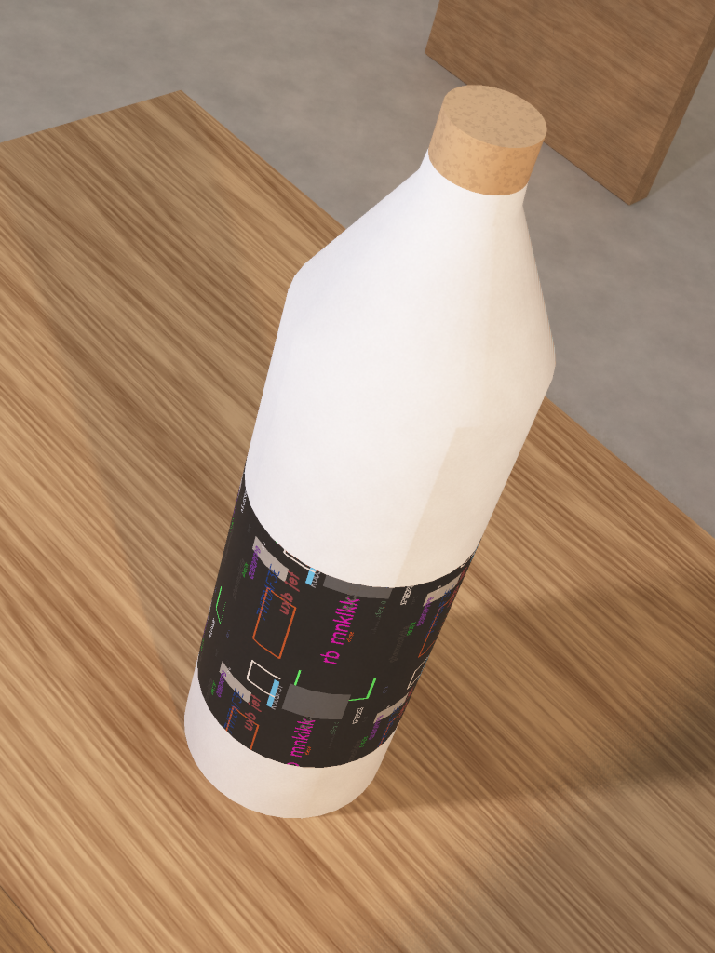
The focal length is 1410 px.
**Question:** Compared with the spot at pixel (598, 416), is the bottle seen at (374, 467) closer to the camera?
**Answer:** Yes.

**Question:** Compared with the spot at pixel (430, 614), is the spot at pixel (415, 43) closer to the camera?
**Answer:** No.

**Question:** Compared with the spot at pixel (383, 636), is the spot at pixel (47, 718) closer to the camera?
**Answer:** No.

**Question:** Give an estimate of the distance between the spot at pixel (415, 43) and the bottle seen at (374, 467). [metres] Roughly is fine.
**Answer:** Roughly 1.96 m.

**Question:** Tell me the distance from the viewpoint to the spot at pixel (517, 414). [metres] Roughly is fine.
**Answer:** Roughly 0.43 m.

**Question:** What's the as-the-crow-flies distance from the spot at pixel (383, 636) to the spot at pixel (517, 414) (metres)? Roughly is fine.
**Answer:** Roughly 0.11 m.

**Question:** Quick sanity check: the spot at pixel (487, 168) more than 0.7 m out from the camera?
**Answer:** No.

